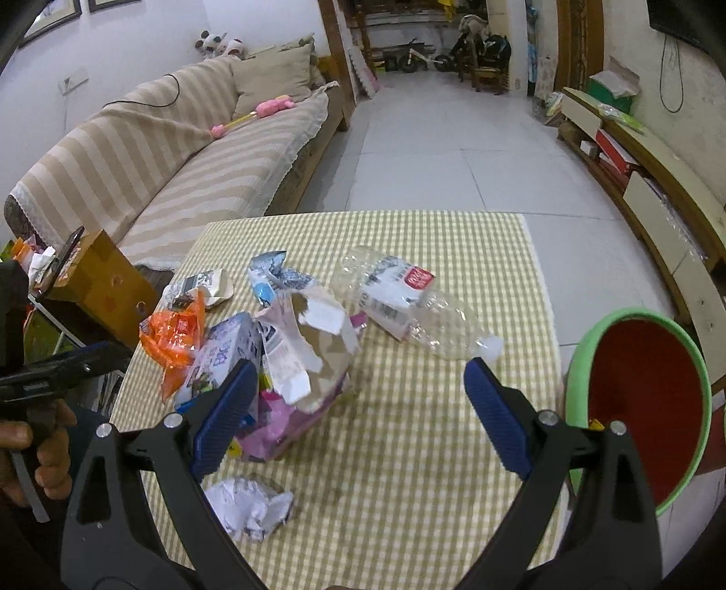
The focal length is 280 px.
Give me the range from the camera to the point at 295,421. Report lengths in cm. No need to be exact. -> 18 centimetres.
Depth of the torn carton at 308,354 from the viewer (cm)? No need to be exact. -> 15 centimetres.
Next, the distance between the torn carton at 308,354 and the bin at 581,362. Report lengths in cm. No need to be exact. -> 23 centimetres.
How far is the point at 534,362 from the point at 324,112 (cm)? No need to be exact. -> 138 centimetres.
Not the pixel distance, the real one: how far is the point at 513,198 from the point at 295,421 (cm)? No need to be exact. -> 120 centimetres.
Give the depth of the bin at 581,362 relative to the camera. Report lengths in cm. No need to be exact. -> 18 centimetres.
